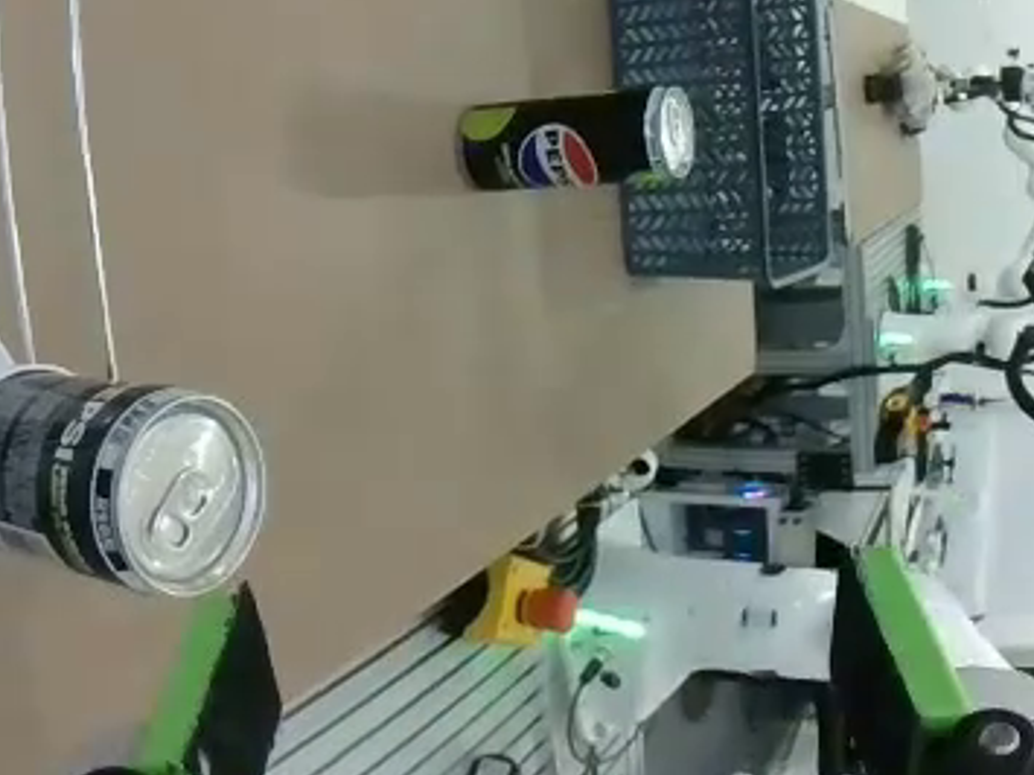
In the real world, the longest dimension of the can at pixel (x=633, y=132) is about 14.8 centimetres.
